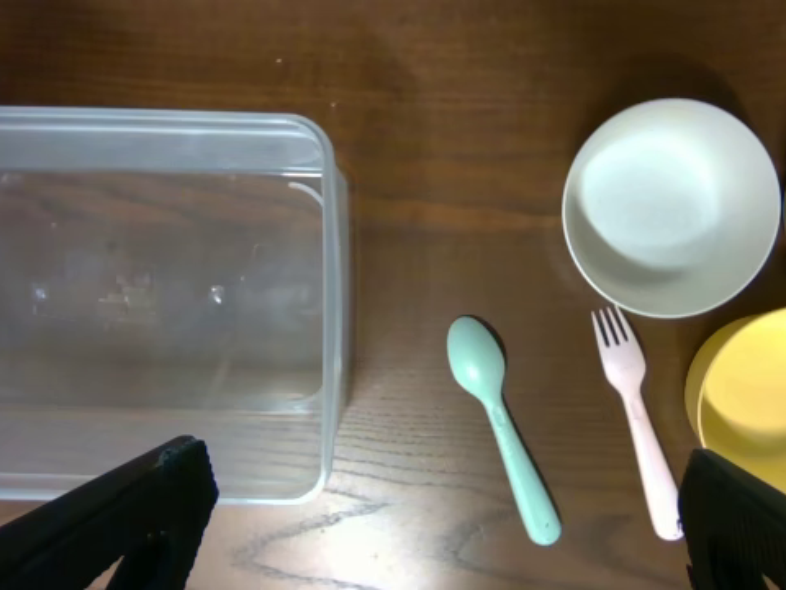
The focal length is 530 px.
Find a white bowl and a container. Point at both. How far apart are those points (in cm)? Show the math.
White bowl: pixel (670, 189), depth ≈ 33.3 cm
Container: pixel (136, 248), depth ≈ 34.5 cm
Offset across the image ≈ 34.5 cm
Depth offset = 34.5 − 33.3 = 1.2 cm
Distance = √(offset across the image² + depth offset²) = √(34.5² + 1.2²) = 34.5 cm
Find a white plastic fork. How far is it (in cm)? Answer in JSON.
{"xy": [616, 338], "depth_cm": 33.7}
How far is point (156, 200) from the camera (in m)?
0.342
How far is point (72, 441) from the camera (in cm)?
35.6
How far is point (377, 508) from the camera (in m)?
0.355
